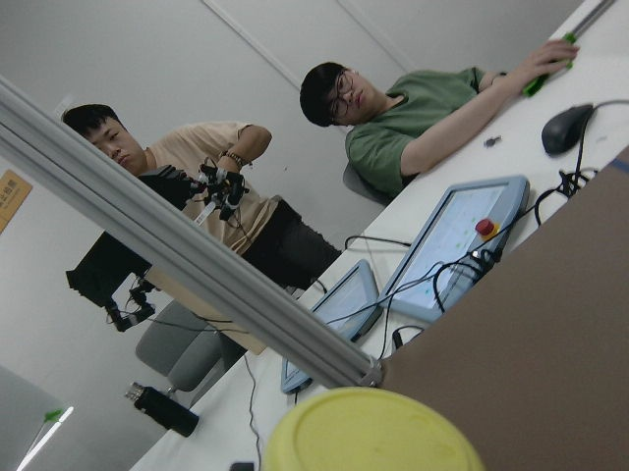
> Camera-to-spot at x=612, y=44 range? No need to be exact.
The spot at x=612, y=44 sits about 87 centimeters away.
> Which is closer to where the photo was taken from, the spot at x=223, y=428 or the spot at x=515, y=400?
Closer: the spot at x=515, y=400
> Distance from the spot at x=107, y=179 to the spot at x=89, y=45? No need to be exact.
The distance is about 205 centimeters.
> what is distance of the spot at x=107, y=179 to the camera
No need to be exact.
It's roughly 48 centimeters from the lens.
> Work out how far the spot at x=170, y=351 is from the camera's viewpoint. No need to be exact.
That's 260 centimeters.
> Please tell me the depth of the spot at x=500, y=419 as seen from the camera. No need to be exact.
It's 42 centimeters away.
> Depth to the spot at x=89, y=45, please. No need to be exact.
It's roughly 215 centimeters from the lens.
